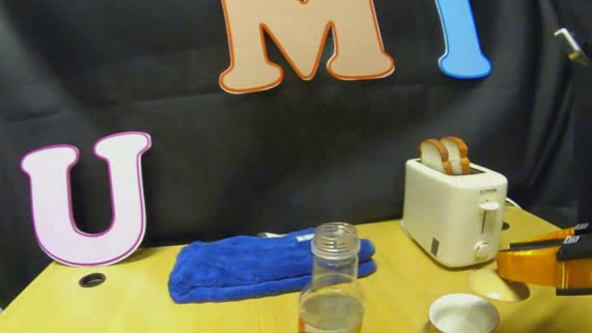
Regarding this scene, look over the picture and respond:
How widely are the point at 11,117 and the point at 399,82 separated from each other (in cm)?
77.2

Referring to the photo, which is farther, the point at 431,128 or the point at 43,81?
the point at 431,128

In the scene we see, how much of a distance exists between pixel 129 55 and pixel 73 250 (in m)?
0.444

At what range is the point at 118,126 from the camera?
0.552 m

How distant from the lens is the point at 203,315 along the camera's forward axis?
1.325 feet

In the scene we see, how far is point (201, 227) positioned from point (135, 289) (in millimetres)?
220

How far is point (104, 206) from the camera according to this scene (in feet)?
1.904

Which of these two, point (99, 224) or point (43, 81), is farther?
point (99, 224)

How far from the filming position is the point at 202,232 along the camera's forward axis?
2.156 feet

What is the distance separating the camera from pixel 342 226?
263 mm

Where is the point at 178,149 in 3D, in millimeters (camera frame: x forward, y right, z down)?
(593, -217, -38)

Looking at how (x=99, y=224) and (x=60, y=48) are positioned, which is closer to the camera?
(x=60, y=48)

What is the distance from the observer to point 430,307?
1.021ft

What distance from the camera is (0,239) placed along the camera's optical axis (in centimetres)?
48.2

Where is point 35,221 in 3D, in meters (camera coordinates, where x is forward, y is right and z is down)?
(0.498, -0.507, 0.117)

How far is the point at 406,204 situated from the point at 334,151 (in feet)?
0.625

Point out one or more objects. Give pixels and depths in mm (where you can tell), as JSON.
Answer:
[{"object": "water bottle", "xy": [333, 284]}, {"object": "open teacup", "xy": [462, 323], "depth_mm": 311}]

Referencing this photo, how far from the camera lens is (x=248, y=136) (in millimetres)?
609
